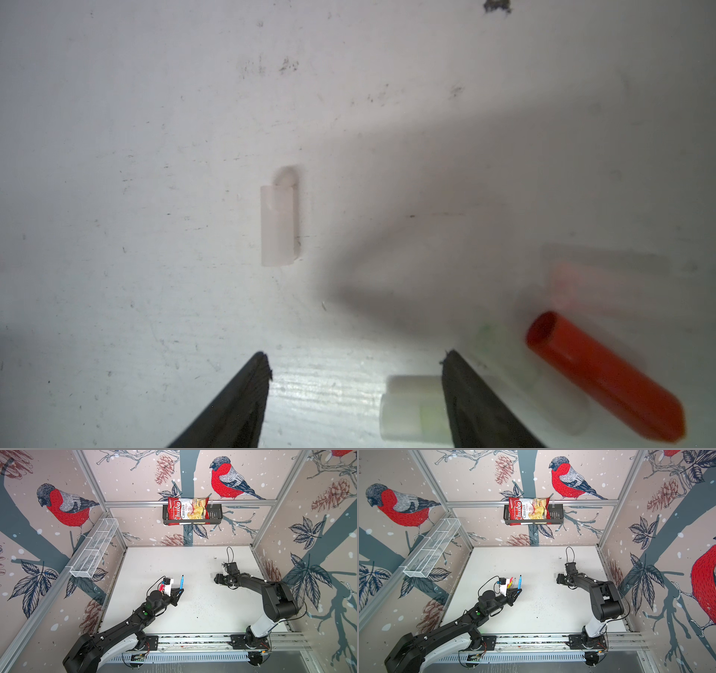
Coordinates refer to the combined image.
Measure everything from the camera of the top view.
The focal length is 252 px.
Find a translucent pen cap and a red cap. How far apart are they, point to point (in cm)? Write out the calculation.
Translucent pen cap: pixel (279, 224), depth ~ 12.8 cm
Red cap: pixel (600, 371), depth ~ 7.9 cm
Offset across the image ~ 12.4 cm
Depth offset = 12.8 - 7.9 = 4.9 cm
Straight-line distance = sqrt(offset across the image**2 + depth offset**2) = sqrt(12.4**2 + 4.9**2) = 13.3 cm
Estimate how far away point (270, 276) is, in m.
0.13
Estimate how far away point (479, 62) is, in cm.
10.3
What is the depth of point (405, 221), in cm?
11.1
